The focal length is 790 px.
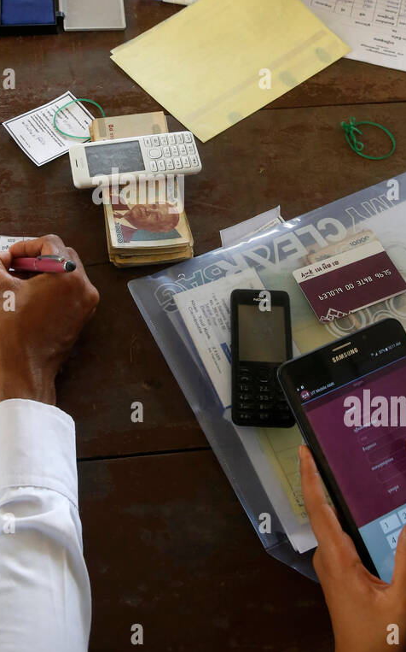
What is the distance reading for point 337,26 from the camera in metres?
1.17

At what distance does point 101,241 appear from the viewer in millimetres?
987

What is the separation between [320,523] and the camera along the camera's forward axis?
2.71 ft

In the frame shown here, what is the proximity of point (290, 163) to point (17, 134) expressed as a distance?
38cm

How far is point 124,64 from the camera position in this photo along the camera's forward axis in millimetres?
1111

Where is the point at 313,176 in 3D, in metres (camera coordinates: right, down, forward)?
(0.15, -0.20, 1.05)

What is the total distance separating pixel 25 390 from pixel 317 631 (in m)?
0.38

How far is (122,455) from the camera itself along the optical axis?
88cm

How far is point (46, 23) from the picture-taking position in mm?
1119

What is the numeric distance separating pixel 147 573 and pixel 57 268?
34 cm

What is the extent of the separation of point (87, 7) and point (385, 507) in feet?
2.69

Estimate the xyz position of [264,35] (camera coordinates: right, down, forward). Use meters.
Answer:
(0.09, -0.43, 1.14)

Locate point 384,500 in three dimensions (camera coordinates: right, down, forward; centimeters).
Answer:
(18, 18, 85)

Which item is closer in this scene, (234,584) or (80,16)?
(234,584)

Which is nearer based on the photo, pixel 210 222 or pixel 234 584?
pixel 234 584

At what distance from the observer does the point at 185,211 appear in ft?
3.34

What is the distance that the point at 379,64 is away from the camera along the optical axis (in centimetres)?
114

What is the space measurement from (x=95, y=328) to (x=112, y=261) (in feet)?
0.30

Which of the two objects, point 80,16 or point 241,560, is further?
point 80,16

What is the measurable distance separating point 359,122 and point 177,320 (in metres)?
0.40

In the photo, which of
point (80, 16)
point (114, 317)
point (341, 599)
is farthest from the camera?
point (80, 16)

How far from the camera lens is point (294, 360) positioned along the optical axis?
84 cm

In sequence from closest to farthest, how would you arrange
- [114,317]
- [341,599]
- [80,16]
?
[341,599]
[114,317]
[80,16]
